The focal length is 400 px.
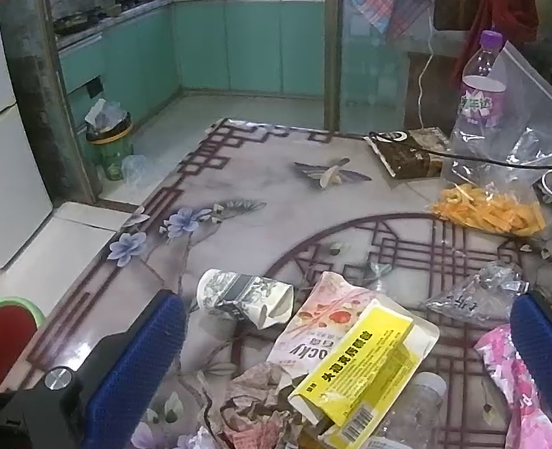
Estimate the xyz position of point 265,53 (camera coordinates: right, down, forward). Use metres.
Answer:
(-0.104, -1.175, 2.613)

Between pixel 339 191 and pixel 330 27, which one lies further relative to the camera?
pixel 330 27

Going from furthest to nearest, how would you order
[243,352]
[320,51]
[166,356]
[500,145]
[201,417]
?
[320,51]
[500,145]
[243,352]
[201,417]
[166,356]

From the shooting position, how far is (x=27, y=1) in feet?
4.318

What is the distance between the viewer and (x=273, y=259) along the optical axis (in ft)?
1.665

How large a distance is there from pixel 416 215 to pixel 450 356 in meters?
0.236

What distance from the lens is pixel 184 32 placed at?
2668 mm

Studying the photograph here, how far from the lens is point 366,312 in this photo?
32.4 centimetres

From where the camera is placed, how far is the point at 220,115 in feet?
8.621

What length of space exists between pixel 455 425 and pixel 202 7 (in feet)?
9.401

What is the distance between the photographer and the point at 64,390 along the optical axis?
0.074 meters

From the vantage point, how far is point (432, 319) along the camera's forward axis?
1.343 feet

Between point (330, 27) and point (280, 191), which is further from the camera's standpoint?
point (330, 27)

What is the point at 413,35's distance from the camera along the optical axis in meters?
1.001

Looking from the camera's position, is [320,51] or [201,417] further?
[320,51]

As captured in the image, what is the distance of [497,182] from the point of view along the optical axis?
47.9cm

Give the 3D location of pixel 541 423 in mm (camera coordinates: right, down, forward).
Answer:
(208, 174, 248)

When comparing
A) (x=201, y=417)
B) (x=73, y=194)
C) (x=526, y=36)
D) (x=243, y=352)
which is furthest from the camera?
(x=73, y=194)

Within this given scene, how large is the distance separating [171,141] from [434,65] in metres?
1.760

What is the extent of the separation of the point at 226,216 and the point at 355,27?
79.5 cm

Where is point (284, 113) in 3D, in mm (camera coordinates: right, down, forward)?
(43, -731, 2578)

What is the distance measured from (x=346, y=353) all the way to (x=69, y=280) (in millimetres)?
1568

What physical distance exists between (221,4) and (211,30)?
21.5 cm
